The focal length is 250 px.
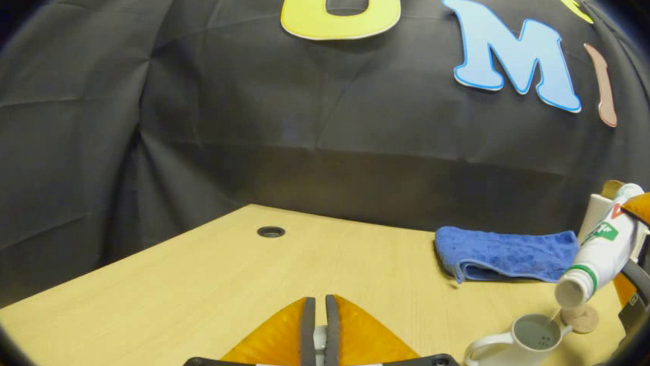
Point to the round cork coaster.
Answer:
[583,317]

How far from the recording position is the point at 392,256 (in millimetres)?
453

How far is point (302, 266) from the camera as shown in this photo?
394 millimetres

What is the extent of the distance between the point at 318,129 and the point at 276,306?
46.6 cm

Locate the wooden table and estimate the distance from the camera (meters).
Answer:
(170, 295), 0.243 meters

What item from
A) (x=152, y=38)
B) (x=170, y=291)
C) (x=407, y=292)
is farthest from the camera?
(x=152, y=38)

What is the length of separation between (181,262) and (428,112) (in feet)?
2.01

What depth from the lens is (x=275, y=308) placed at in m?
0.27

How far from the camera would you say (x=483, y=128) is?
0.49 m

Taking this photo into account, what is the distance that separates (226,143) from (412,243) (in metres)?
0.57

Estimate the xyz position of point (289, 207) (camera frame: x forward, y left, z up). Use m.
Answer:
(0.672, 0.096, -0.075)

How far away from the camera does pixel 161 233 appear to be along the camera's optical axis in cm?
68.6

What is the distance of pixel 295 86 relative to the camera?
1.927 ft

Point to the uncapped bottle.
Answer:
[599, 249]

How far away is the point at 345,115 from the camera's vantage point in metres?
0.58

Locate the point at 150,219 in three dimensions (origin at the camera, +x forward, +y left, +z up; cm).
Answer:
(67.0, 58.1, -13.0)

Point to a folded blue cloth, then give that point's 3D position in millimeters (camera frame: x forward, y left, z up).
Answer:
[503,254], at (351, -330, -144)

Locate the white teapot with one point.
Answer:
[510, 360]

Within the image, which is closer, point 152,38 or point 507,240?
point 507,240

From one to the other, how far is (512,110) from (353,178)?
46.2cm

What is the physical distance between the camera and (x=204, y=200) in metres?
0.71

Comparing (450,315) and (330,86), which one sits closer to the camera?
(450,315)
